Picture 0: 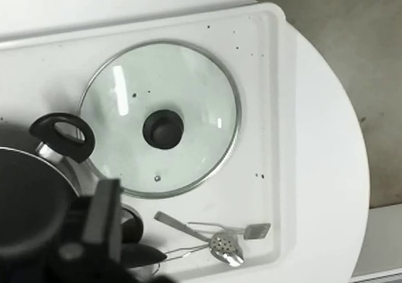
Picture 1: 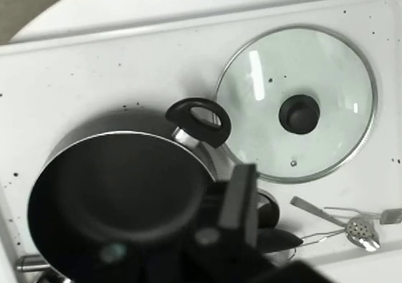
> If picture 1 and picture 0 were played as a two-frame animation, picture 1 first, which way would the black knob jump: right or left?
Left.
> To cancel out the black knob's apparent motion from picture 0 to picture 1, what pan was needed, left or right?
Right.
